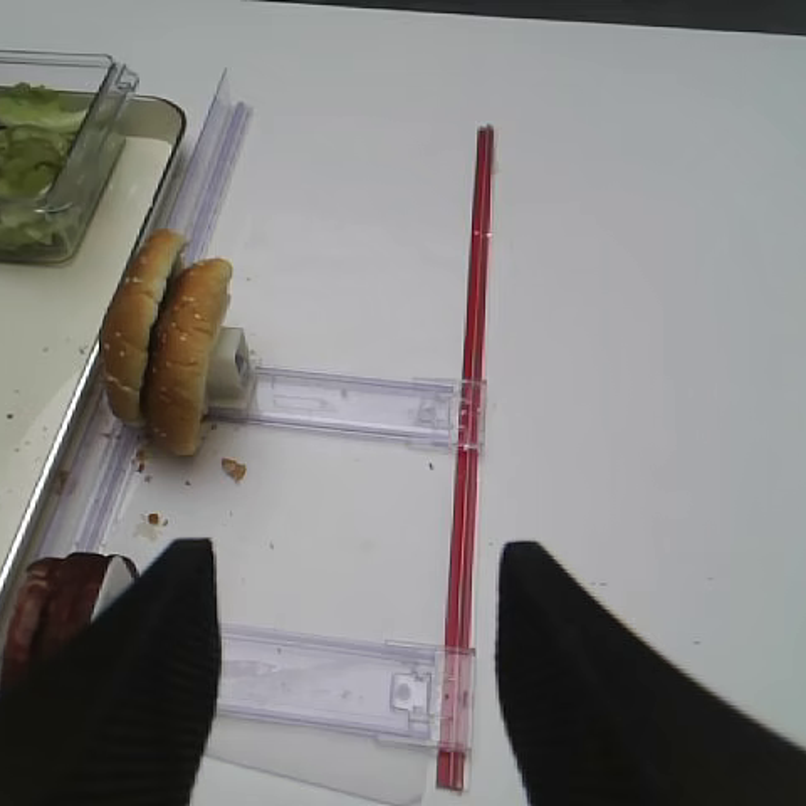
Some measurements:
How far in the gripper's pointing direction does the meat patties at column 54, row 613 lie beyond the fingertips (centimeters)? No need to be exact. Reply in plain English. Along the gripper's pointing direction, the meat patties at column 54, row 613 lie ahead of the fingertips by 13 cm.
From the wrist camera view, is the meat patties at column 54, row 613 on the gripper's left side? Yes.
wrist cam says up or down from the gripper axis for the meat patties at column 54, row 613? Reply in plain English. For the jaws to point directly at the meat patties at column 54, row 613, the camera frame direction is down.
